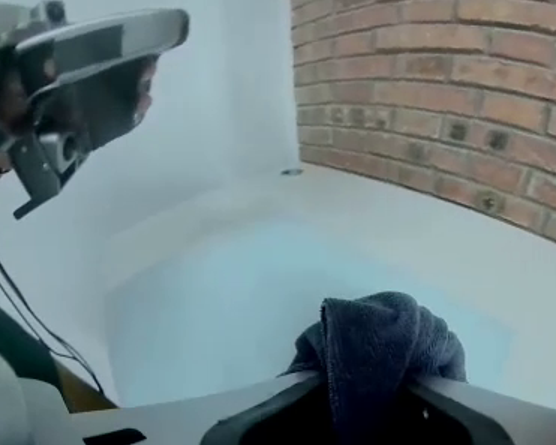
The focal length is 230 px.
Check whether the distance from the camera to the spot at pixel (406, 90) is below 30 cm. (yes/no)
no
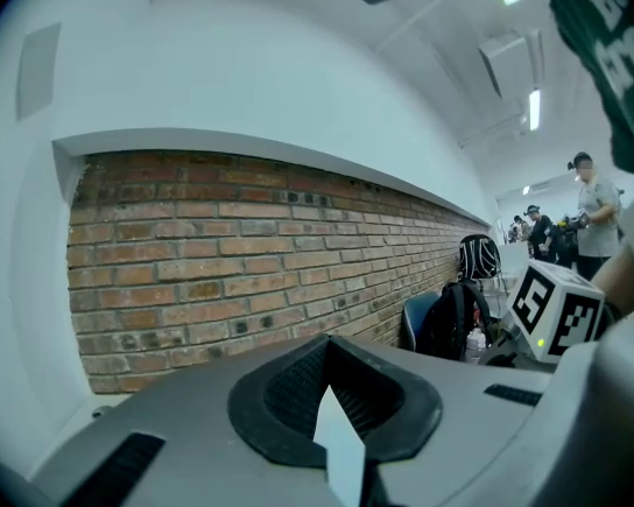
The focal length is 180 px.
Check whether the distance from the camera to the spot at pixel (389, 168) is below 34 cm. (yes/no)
no
